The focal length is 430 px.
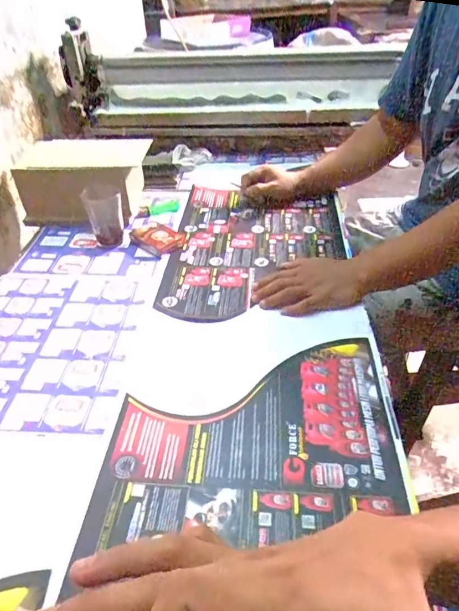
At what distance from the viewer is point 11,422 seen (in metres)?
0.51

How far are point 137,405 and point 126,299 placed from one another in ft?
0.70

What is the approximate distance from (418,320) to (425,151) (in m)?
0.34

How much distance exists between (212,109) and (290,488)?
102.5 cm

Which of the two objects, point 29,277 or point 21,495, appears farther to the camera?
point 29,277

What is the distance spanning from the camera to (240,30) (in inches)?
73.42

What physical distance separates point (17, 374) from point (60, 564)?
26.2 cm

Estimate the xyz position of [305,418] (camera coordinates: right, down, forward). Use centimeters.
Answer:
(8.8, 13.0, 49.1)

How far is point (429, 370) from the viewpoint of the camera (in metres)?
0.86

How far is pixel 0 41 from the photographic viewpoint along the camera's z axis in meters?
0.91

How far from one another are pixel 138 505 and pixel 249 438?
13.3 cm

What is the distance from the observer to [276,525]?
0.40m

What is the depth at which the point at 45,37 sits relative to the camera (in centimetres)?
107.8

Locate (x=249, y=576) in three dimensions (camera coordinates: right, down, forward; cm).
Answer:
(0.9, 11.6, 18.3)

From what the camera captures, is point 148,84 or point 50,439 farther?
point 148,84

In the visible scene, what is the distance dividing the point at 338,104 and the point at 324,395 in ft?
2.92

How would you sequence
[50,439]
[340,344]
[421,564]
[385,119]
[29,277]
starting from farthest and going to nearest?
1. [385,119]
2. [29,277]
3. [340,344]
4. [50,439]
5. [421,564]

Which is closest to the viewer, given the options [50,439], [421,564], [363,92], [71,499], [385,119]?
[421,564]

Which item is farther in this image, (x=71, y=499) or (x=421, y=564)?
(x=71, y=499)

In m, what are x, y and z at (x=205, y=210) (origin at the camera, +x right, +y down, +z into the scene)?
(-0.049, -0.196, 0.884)

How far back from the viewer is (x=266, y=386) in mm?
527

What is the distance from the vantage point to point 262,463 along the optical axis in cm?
44.9

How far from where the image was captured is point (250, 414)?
0.50 meters
